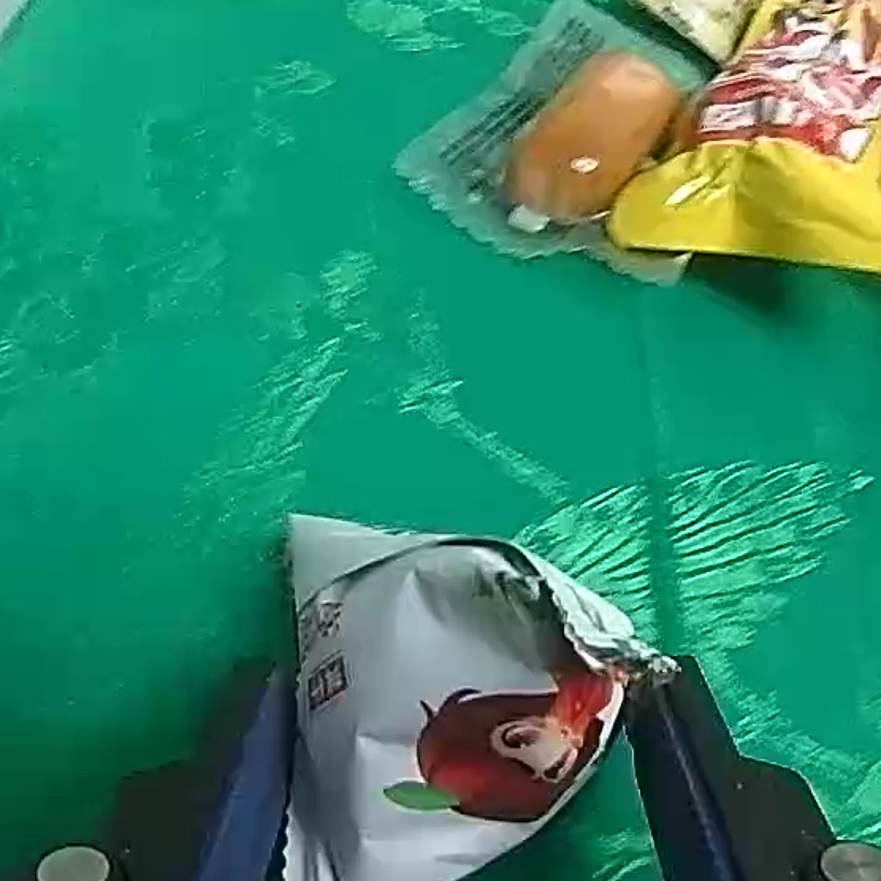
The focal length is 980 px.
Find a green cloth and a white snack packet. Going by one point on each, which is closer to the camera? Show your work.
Green cloth: pixel (151, 312), depth: about 16.8 cm
White snack packet: pixel (460, 677), depth: about 11.0 cm
Comparison: 11.0 < 16.8
Closer to the camera: white snack packet
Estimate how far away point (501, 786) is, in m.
0.107
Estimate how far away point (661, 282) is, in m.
0.199
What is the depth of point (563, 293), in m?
0.192
